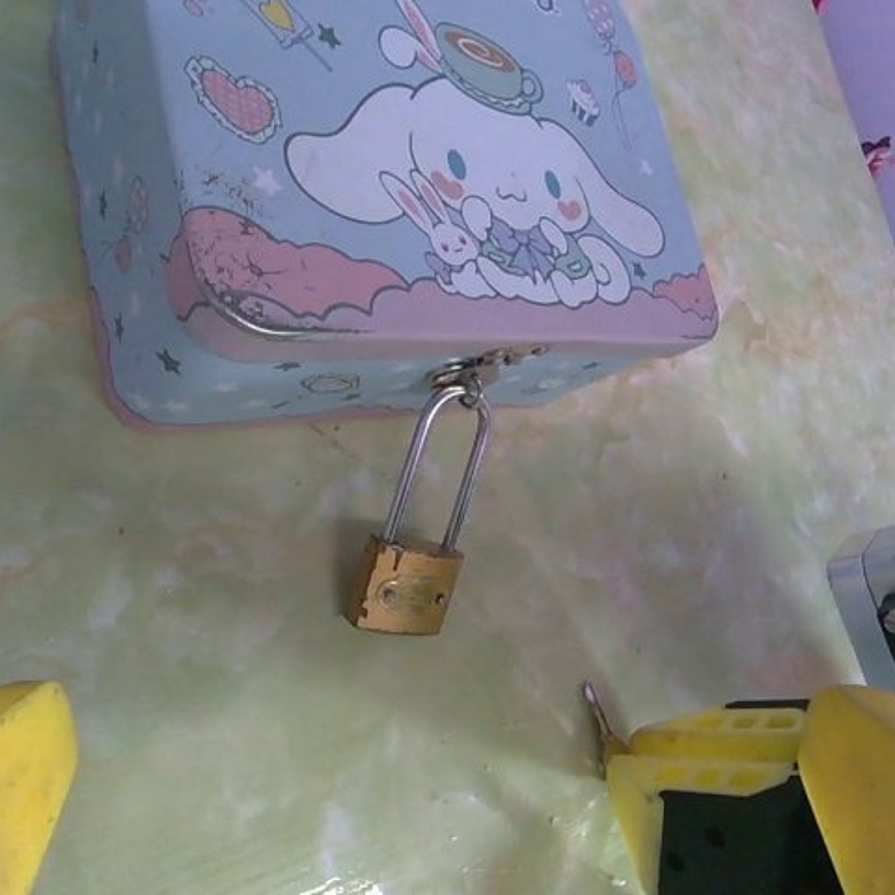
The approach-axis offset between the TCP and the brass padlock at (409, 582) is 4 inches.
